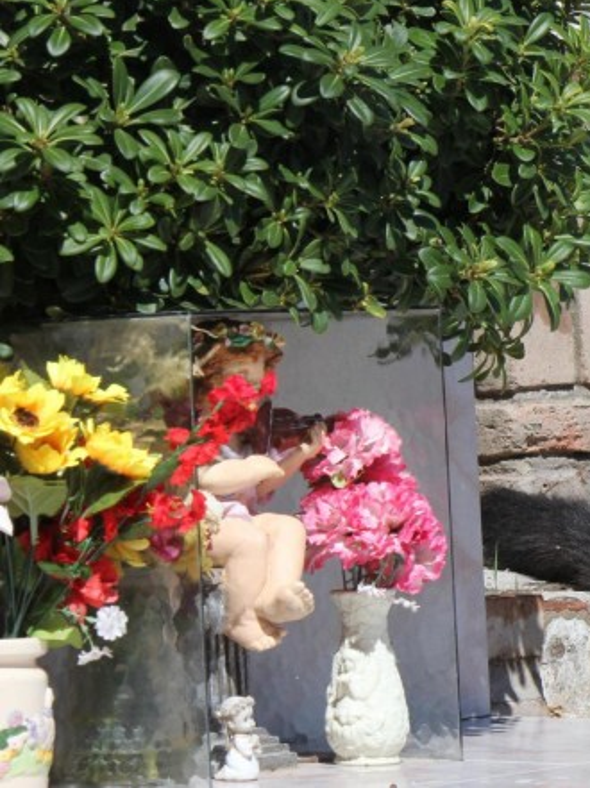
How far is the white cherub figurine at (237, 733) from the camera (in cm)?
816.4
